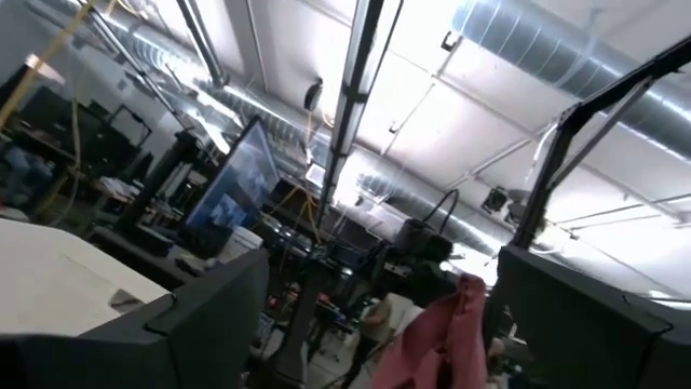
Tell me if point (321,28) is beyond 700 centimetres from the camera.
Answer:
no
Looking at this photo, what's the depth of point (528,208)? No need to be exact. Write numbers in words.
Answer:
eighty-three centimetres
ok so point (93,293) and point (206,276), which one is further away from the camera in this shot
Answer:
point (93,293)
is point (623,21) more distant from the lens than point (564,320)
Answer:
yes
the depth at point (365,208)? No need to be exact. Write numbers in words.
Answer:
five hundred two centimetres
